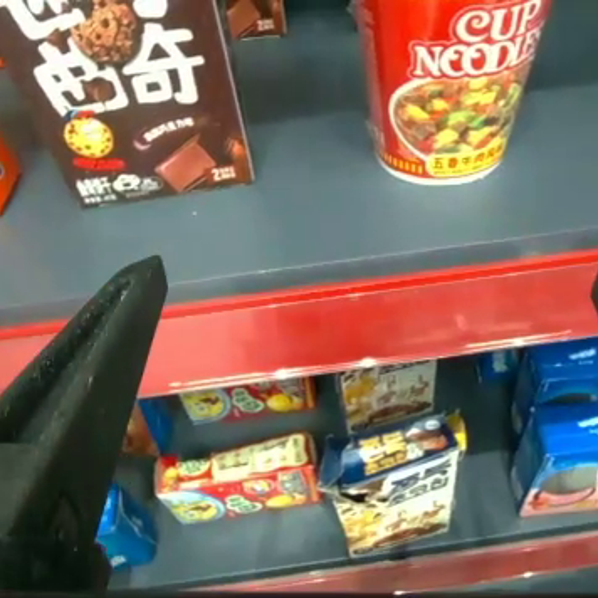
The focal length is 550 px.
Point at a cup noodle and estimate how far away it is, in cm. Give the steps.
Location: (452, 83)
Endpoints: (368, 92), (523, 92)
Apparent span = 523 - 368 = 155 px
Actual span ≈ 6.8 cm
Distance = focal length × actual span / apparent span = 550 × 6.8 / 155 = 24.1 cm
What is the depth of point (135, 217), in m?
0.263
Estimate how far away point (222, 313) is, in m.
0.227
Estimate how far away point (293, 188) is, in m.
0.270
